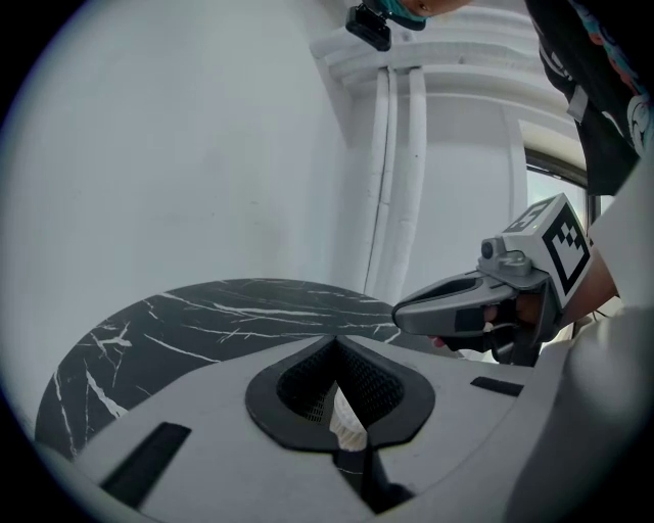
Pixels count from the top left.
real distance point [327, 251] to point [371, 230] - 32.5 centimeters
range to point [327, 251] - 93.3 centimeters
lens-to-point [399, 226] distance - 62.5 centimeters
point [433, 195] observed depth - 67.3 centimeters
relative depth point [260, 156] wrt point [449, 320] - 38.0 centimeters
